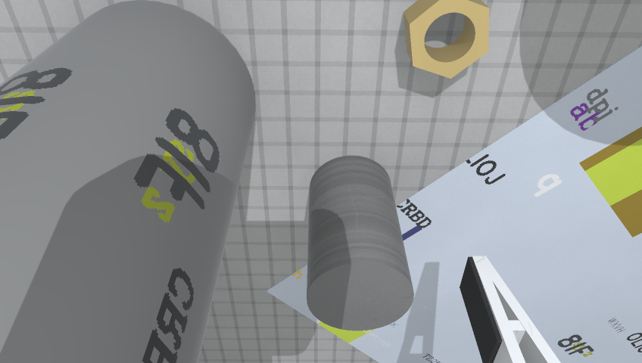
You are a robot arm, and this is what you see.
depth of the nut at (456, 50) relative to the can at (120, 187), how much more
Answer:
5.7 cm
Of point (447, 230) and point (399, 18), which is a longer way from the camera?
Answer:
point (447, 230)
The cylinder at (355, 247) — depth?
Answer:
11.3 cm
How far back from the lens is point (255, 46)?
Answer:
12.4 cm
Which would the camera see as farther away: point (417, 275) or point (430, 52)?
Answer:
point (417, 275)
